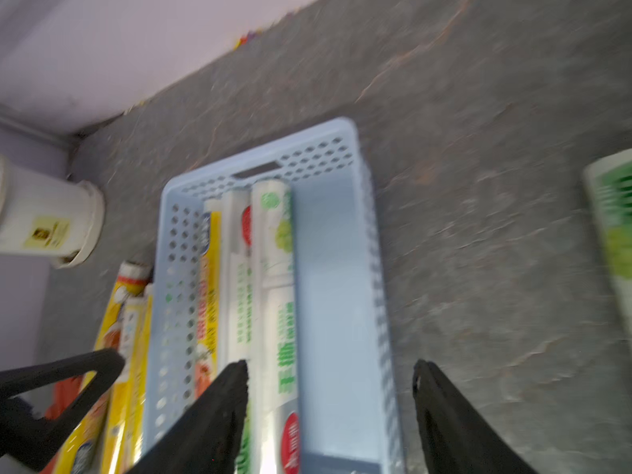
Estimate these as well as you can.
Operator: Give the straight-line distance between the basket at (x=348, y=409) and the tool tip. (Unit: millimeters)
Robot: ~212 millimeters.
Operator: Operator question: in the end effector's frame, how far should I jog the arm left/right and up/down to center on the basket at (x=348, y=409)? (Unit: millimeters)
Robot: 21 millimeters right and 184 millimeters down.
